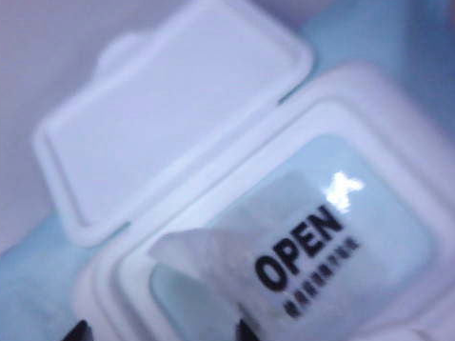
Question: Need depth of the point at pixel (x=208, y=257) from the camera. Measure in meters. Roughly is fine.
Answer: 0.13

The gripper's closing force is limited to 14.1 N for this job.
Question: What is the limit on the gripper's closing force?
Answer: The closing force is limited to 14.1 N.

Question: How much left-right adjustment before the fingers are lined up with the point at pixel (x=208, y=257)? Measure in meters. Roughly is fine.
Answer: right by 0.01

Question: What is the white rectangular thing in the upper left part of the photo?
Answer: An open flip-up lid

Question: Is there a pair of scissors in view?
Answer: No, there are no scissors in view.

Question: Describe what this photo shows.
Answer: A pale blue package with a white plastic frame and a flip-up lid is seen close up and slightly blurred. The lid stands open, and a sticker with black printed lettering covers the opening, with one edge appearing to curl up.

